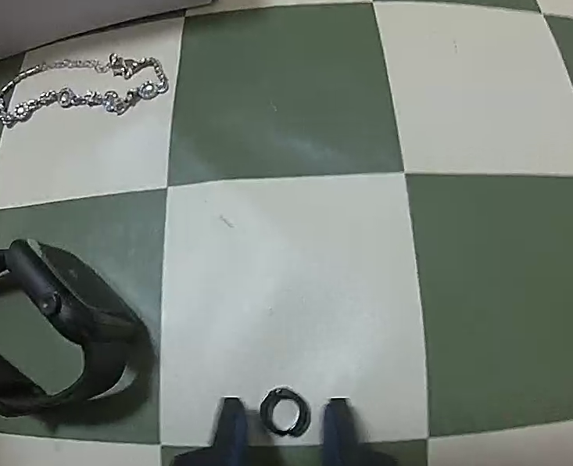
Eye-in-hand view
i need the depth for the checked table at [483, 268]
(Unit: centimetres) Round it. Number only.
14
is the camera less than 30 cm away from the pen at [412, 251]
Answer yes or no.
not found
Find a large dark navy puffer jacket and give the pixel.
not visible
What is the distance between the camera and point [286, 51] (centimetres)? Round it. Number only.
17
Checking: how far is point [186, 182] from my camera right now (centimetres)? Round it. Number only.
16
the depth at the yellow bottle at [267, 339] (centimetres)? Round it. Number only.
not in frame
